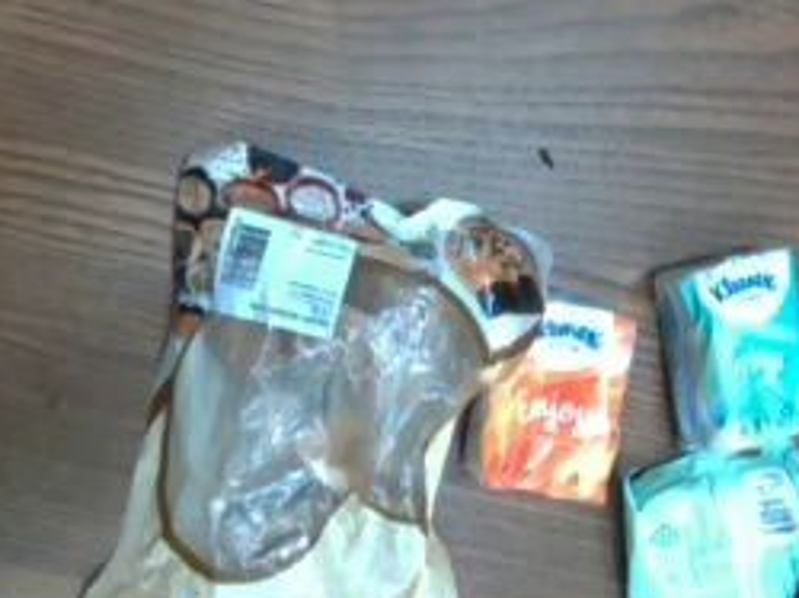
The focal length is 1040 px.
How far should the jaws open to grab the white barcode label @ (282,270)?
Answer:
0.047 meters
